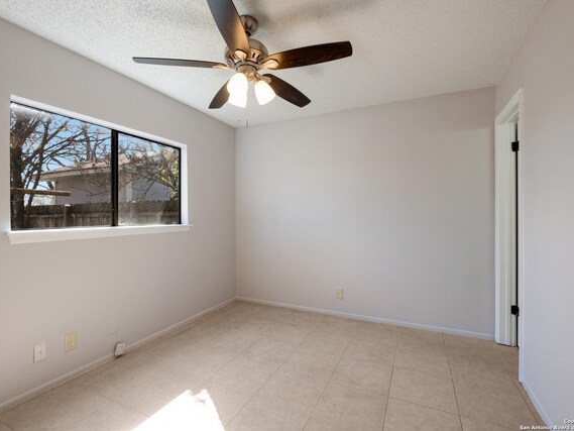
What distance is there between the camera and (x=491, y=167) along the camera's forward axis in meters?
2.68

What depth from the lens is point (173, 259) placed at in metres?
2.91

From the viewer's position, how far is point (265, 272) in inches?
147

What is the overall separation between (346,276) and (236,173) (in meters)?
2.12

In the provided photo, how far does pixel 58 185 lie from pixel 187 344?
1.77 m

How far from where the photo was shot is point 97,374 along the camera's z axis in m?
2.07

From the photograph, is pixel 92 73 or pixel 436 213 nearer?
pixel 92 73

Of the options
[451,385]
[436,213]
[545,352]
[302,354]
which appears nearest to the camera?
[545,352]

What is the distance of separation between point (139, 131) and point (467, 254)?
3.51 metres

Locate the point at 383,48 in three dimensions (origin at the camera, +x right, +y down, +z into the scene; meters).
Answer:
(0.74, -1.27, 2.03)

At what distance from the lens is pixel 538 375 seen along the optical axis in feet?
5.64

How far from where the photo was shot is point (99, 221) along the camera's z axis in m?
2.33

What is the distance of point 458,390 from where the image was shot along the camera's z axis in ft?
6.26

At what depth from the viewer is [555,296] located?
1508 millimetres

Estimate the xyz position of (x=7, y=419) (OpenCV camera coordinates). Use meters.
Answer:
(-1.71, 1.25, 1.60)

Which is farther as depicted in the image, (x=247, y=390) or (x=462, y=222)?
(x=462, y=222)

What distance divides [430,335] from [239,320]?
6.86 ft

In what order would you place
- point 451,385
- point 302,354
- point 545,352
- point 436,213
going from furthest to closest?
point 436,213 > point 302,354 > point 451,385 > point 545,352

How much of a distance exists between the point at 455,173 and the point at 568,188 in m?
1.50

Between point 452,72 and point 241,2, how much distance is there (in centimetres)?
192

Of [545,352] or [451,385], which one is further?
[451,385]

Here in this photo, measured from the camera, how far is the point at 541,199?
65.7 inches

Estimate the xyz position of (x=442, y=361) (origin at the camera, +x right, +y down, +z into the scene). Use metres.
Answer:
(1.32, 1.24, 2.28)
